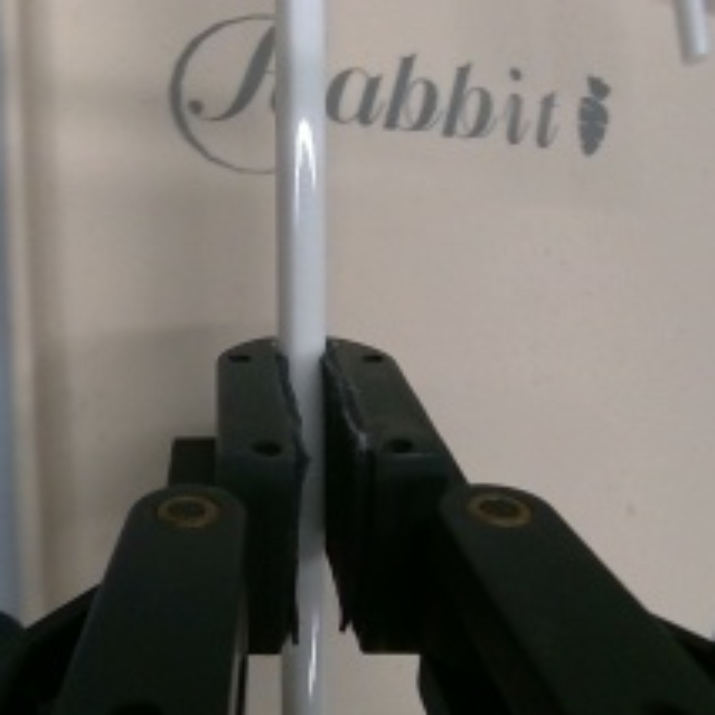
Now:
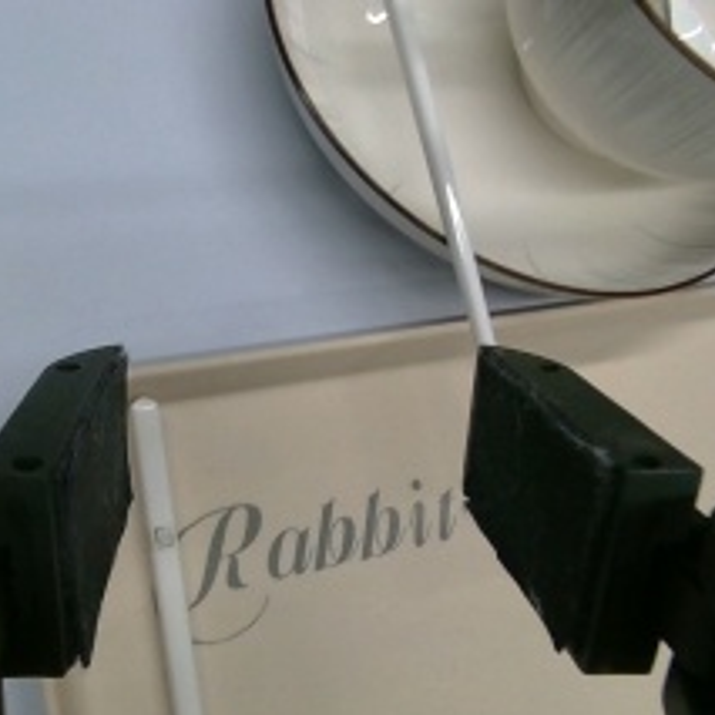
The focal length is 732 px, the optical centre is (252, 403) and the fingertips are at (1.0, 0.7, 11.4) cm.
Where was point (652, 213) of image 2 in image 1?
out of view
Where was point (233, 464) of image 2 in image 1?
out of view
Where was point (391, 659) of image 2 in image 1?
[463, 264]
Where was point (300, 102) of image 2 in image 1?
out of view
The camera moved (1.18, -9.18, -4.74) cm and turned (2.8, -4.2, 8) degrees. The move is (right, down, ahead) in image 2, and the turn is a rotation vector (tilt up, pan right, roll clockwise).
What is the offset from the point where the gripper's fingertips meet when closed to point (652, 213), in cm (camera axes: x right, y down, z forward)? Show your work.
Same point in image 1: out of view, so can't triangulate
Depth by eye ≈ 23.6 cm
Right of the camera ≈ 13.1 cm
Down from the camera ≈ -6.2 cm
From the fingertips = (right, down, depth) - fingertips = (13.1, -6.2, 23.6) - (1.0, 0.7, 11.4) = (12.1, -6.9, 12.2) cm
If I closed now, would that point be between the fingertips? no
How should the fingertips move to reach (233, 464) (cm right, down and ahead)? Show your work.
Same point in image 1: out of view, so can't triangulate
Depth by eye ≈ 18.7 cm
Right of the camera = (x - centre x) × depth / focal length = (233 - 252) × 18.7 / 732 = -0.5 cm
Down from the camera = (y - centre y) × depth / focal length = (464 - 403) × 18.7 / 732 = 1.6 cm
From the fingertips = (right, down, depth) - fingertips = (-0.5, 1.6, 18.7) - (1.0, 0.7, 11.4) = (-1.5, 0.9, 7.3) cm
If I closed now, would that point be between the fingertips? no
